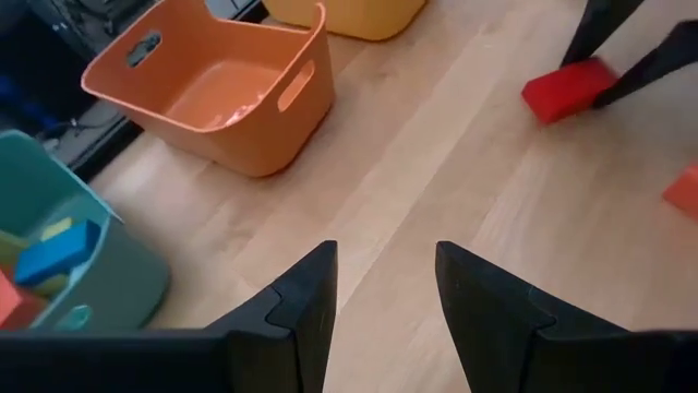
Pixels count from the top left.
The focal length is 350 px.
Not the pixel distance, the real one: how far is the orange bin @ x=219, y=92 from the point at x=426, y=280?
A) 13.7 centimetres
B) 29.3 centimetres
B

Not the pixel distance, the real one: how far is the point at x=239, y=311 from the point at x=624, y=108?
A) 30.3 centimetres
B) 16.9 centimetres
A

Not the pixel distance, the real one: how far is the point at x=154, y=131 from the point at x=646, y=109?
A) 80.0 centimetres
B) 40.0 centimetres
B

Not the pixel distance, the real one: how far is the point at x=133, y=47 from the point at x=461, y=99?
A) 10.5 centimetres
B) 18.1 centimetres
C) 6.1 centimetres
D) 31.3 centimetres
D

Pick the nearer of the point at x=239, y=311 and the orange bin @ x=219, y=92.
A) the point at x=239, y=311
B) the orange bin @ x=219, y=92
A

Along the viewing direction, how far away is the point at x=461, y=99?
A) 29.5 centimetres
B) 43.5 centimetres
A

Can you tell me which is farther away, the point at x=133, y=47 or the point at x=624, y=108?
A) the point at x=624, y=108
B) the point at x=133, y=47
B

